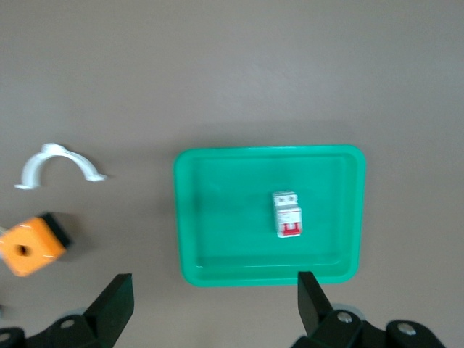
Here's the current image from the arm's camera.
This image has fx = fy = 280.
Does a 80 cm opening suffice to grasp the green tray at column 218, row 268 across its width? (yes/no)
Answer:
yes
Distance of the green tray at column 218, row 268 from the lens (centimeters)? Tell me briefly.
Answer:
54.9 cm from the camera.
